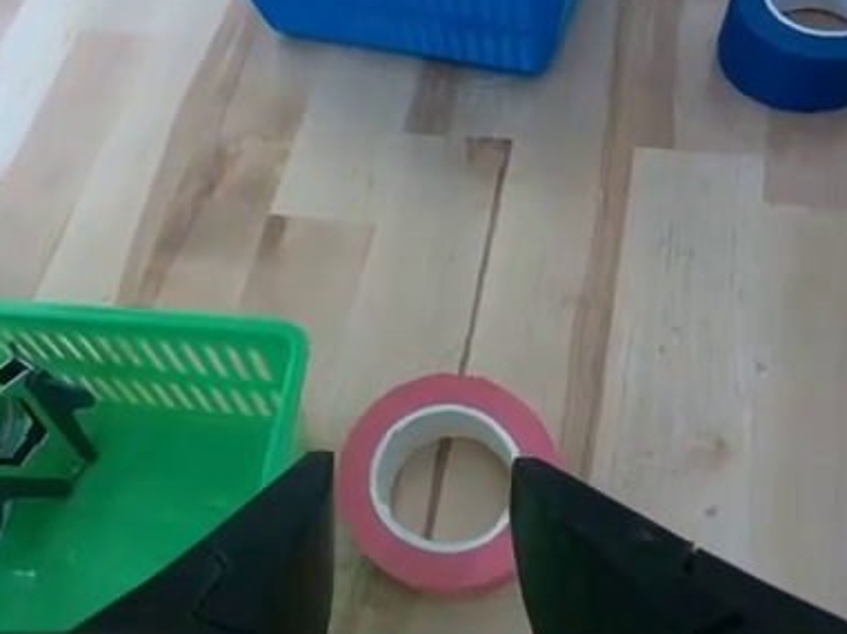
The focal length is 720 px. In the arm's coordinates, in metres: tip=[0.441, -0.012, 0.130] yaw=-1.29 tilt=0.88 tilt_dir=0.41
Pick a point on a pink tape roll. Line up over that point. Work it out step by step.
Pink tape roll: at (445, 488)
Spot straight below the gripper: (457, 622)
Error right in the picture ≈ 0.000 m
Error up in the picture ≈ 0.039 m
Picture right, in the arm's axes = (cos(yaw), sin(yaw)) = (cos(-1.29), sin(-1.29)) = (0.277, -0.961)
Picture up, in the arm's axes = (-sin(yaw), cos(yaw)) = (0.961, 0.277)
Move = error right × picture right + error up × picture up = 0.000 × (0.277, -0.961) + 0.039 × (0.961, 0.277) = (0.037, 0.011) m
Target = tip + move = (0.441, -0.012) + (0.037, 0.011) = (0.478, -0.001) m
Length of the move = √(0.037² + 0.011²) = 0.039 m
Lined up before moving (within 0.02 m)? 0.039 ≥ 0.02, so no
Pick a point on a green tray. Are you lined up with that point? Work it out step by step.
Green tray: at (174, 354)
Spot straight below the gripper: (457, 622)
Error right in the picture ≈ -0.076 m
Error up in the picture ≈ 0.070 m
Picture right, in the arm's axes = (cos(yaw), sin(yaw)) = (cos(-1.29), sin(-1.29)) = (0.277, -0.961)
Picture up, in the arm's axes = (-sin(yaw), cos(yaw)) = (0.961, 0.277)
Move = error right × picture right + error up × picture up = -0.076 × (0.277, -0.961) + 0.070 × (0.961, 0.277) = (0.046, 0.092) m
Target = tip + move = (0.441, -0.012) + (0.046, 0.092) = (0.487, 0.080) m
Length of the move = √(0.046² + 0.092²) = 0.103 m
Lined up (within 0.02 m)? 0.103 ≥ 0.02, so no
